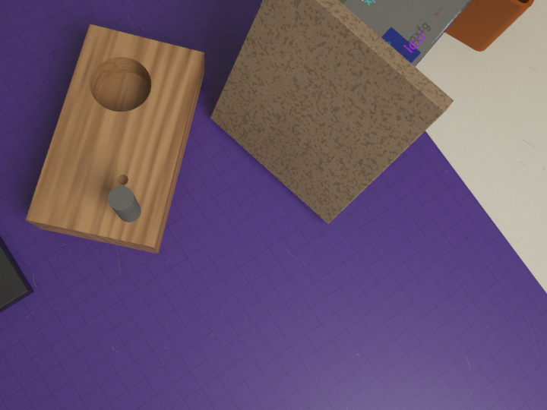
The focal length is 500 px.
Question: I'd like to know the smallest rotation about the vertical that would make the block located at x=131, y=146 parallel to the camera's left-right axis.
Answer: 79 degrees.

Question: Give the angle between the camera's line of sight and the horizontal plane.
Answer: 75 degrees.

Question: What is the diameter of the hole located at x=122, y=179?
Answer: 0.6 cm.

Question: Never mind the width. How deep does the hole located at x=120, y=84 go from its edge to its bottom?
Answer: 1.9 cm.

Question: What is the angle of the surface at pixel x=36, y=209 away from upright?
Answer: 90 degrees.

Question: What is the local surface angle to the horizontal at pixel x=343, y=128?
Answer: 68 degrees.

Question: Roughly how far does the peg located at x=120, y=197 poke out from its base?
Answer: 3.0 cm.

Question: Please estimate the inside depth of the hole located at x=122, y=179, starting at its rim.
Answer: 0.3 cm.

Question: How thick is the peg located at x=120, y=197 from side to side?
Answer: 1.2 cm.

